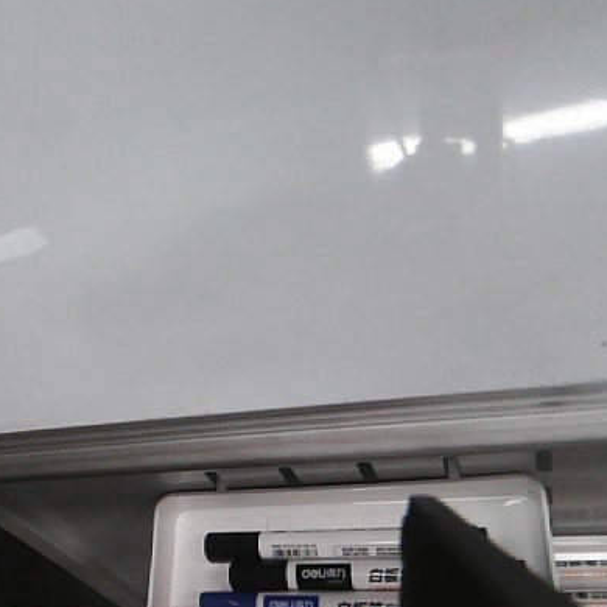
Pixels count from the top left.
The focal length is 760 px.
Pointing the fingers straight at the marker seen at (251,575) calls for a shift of 3.1 centimeters to the right and 17.9 centimeters down.
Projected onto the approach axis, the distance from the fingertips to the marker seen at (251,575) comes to 23.5 centimeters.
